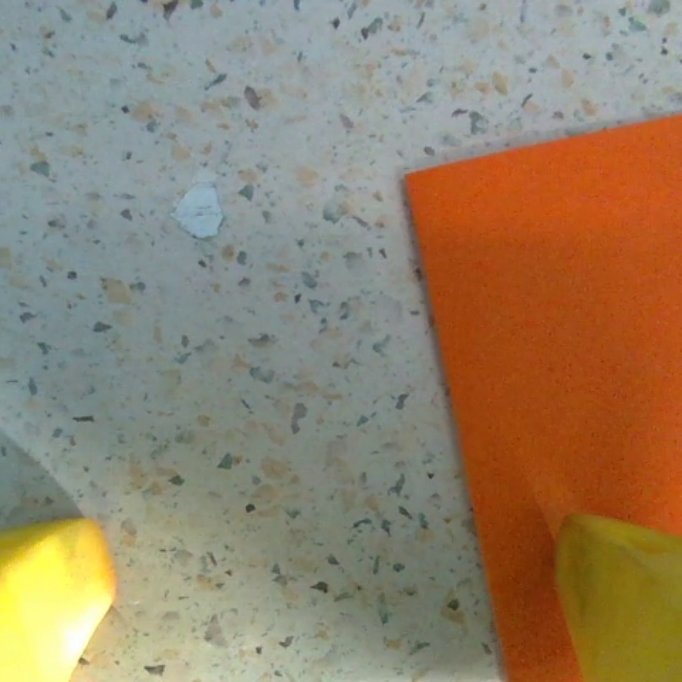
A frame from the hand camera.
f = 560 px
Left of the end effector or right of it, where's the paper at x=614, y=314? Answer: right
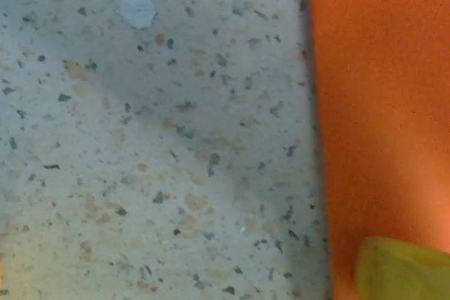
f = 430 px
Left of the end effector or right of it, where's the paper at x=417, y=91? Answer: right
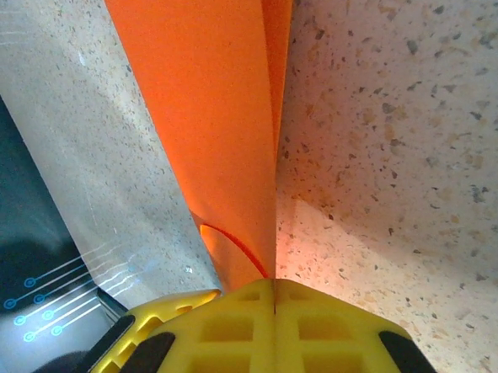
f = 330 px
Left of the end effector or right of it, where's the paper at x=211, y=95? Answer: left
